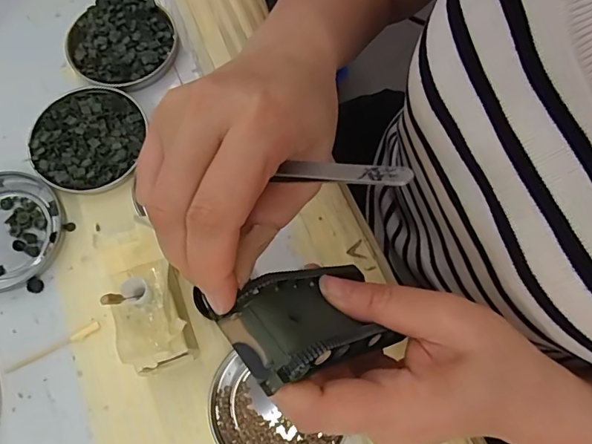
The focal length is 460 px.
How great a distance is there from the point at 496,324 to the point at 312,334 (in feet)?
0.267

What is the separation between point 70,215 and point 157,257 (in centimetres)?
8.7

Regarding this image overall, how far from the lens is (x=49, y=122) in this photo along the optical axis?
1.048ft

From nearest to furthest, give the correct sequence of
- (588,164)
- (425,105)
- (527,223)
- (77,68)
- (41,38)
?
(588,164) → (527,223) → (425,105) → (77,68) → (41,38)

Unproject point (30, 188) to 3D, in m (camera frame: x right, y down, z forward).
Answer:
(-0.181, -0.023, 0.315)

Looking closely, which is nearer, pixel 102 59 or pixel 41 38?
pixel 102 59

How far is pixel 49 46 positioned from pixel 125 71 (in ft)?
0.309

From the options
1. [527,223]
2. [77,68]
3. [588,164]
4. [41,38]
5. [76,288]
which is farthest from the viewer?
[41,38]

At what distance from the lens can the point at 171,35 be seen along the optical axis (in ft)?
1.146

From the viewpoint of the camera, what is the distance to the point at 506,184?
0.724 ft

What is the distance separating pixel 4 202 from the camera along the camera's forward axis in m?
0.308

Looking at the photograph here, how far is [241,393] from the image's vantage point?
0.273m

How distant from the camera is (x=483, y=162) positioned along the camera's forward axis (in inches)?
9.00

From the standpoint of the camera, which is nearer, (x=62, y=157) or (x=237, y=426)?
(x=237, y=426)

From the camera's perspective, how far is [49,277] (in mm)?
295

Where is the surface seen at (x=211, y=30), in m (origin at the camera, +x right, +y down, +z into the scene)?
(-0.064, -0.144, 0.348)

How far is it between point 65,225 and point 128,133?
7.4cm

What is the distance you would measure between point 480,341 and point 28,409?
25.3cm

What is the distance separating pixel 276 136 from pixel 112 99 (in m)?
0.209

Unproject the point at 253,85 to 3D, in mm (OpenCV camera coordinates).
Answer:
(-15, -50, 168)

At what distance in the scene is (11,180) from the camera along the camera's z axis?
0.314 m

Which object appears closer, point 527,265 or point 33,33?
point 527,265

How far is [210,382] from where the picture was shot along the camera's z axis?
0.903 ft
